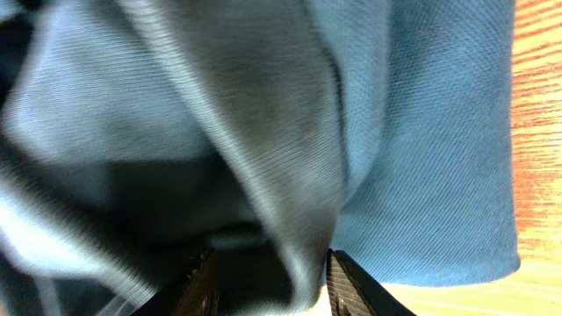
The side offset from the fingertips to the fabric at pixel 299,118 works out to 0.7cm to the right.
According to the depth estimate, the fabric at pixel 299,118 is 8.8cm from the camera.
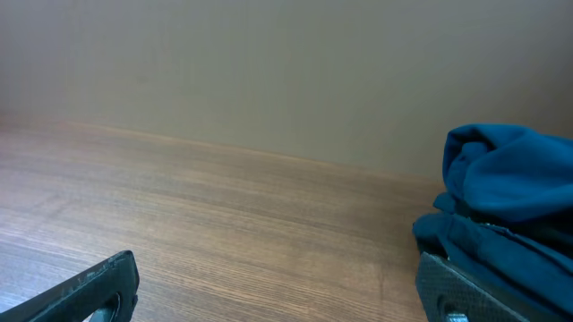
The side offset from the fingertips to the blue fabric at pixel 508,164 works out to 21.9cm to the right.
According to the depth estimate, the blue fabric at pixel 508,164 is 28.2cm from the camera.
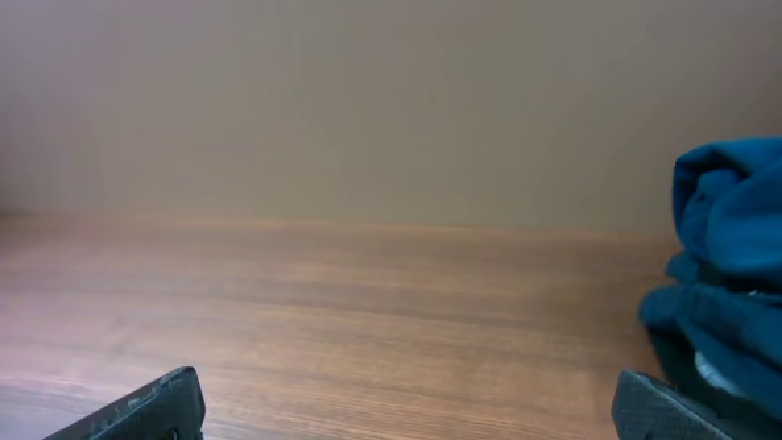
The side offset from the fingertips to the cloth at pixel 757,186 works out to 21.9cm to the right.
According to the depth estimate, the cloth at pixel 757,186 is 27.5cm from the camera.
